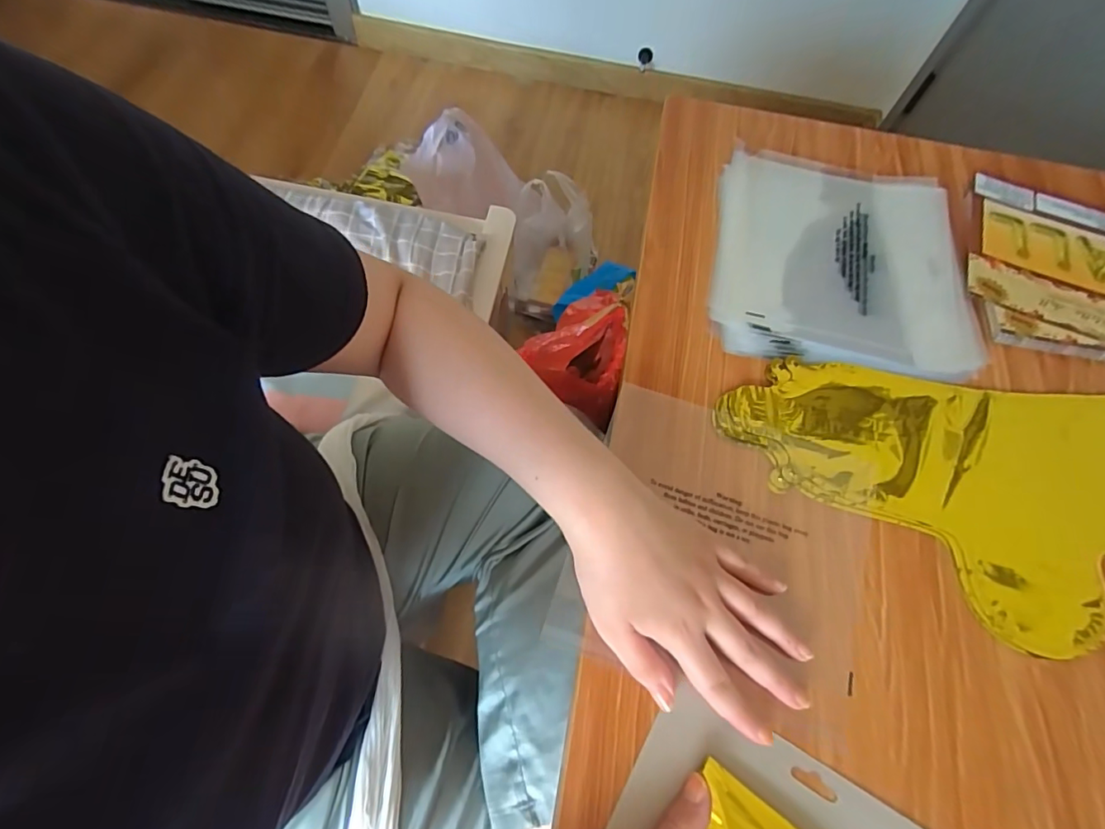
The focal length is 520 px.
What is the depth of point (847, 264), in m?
0.448
